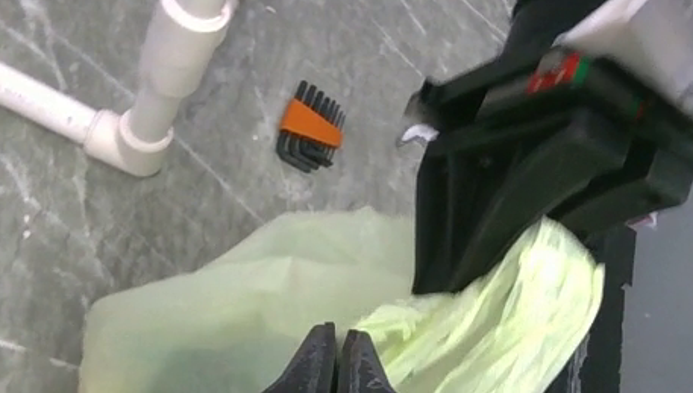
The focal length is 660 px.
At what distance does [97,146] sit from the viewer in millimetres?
441

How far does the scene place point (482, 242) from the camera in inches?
9.34

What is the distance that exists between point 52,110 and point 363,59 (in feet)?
0.896

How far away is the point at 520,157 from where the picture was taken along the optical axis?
0.735ft

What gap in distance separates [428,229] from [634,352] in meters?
0.414

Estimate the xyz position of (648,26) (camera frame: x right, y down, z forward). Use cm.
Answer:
(8.1, -4.5, 17.7)

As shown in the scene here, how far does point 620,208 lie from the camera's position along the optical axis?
0.219m

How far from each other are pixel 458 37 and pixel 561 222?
473mm

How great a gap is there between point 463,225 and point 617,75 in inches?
3.27

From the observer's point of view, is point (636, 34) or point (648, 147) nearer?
point (636, 34)

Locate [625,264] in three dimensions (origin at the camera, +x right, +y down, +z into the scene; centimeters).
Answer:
(27.5, 6.7, 63.0)

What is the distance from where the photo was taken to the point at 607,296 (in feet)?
1.977

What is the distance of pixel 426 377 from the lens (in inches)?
8.65

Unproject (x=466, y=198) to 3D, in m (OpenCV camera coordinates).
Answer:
(0.047, 0.001, 0.258)

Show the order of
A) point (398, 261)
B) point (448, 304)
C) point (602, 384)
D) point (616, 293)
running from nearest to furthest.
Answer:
point (448, 304) → point (398, 261) → point (602, 384) → point (616, 293)

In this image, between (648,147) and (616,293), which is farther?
(616,293)

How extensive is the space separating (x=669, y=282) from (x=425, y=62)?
330 millimetres

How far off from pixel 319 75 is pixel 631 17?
411 mm

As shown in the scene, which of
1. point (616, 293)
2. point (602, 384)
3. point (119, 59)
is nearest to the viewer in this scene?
point (119, 59)

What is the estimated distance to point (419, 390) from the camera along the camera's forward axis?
0.216 metres

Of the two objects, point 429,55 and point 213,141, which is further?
point 429,55

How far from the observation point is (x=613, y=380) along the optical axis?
56.3 cm

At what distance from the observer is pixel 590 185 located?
219mm
